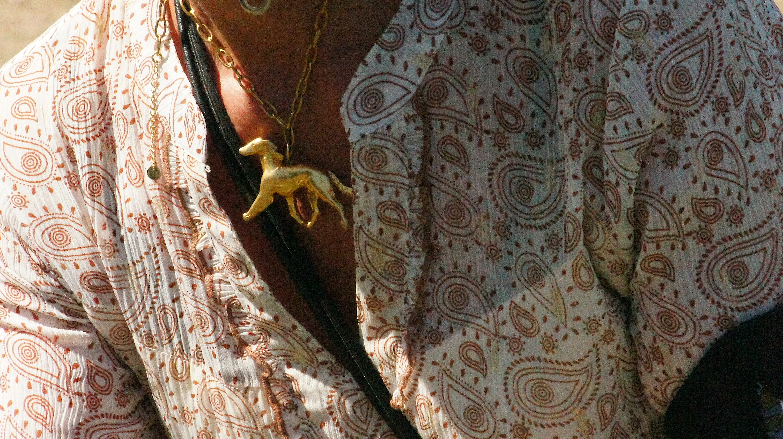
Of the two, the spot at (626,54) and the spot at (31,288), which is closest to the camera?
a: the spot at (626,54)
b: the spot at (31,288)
a
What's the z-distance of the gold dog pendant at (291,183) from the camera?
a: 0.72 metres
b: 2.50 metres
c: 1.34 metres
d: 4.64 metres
a
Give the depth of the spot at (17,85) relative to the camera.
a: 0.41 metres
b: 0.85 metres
b
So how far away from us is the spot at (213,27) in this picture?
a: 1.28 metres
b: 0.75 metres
b
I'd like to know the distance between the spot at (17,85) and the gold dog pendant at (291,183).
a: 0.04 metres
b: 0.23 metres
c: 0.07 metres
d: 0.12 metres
b
